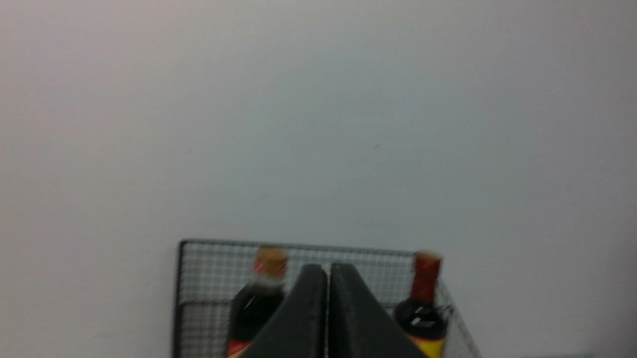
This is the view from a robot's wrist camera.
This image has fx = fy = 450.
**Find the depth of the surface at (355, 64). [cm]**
55.2 centimeters

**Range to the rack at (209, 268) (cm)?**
56.1 centimeters

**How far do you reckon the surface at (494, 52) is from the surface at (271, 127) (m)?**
0.310 meters

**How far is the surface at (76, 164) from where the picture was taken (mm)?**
508 millimeters

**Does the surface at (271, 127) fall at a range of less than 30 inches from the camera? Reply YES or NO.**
YES

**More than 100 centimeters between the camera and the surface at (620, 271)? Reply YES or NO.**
NO

